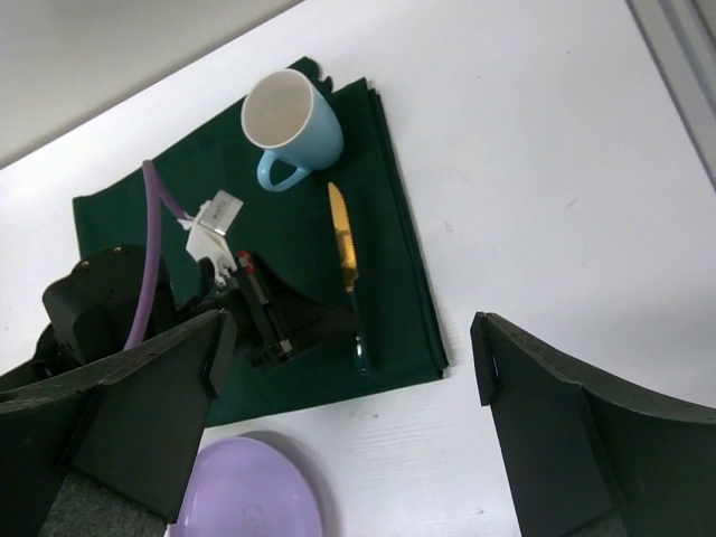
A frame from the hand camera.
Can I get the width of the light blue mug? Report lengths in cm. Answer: 8.5 cm
